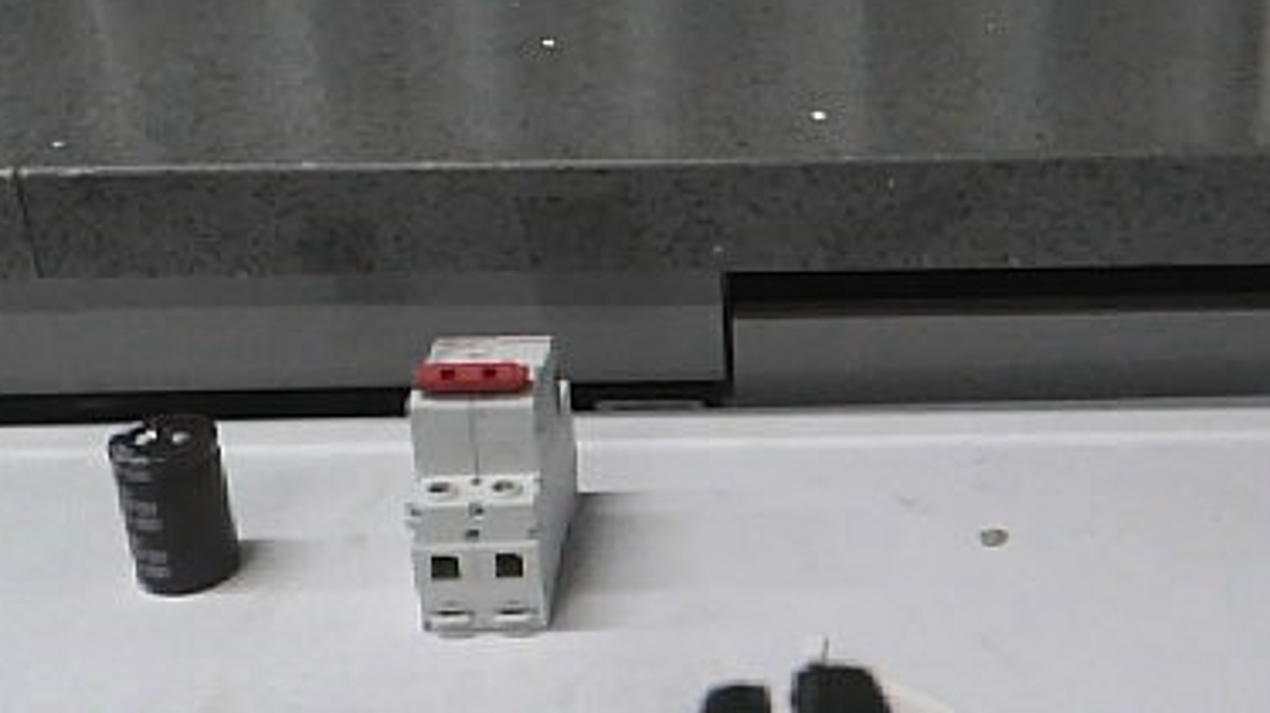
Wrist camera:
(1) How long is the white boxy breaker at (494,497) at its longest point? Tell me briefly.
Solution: About 8.3 centimeters, I think.
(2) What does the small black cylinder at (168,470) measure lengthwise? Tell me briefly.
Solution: Looks like 5.3 centimeters.
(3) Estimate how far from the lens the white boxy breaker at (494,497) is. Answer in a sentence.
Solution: I'd estimate 45.7 centimeters.
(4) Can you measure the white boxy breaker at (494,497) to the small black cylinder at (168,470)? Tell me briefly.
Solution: Best guess: 10.1 centimeters.
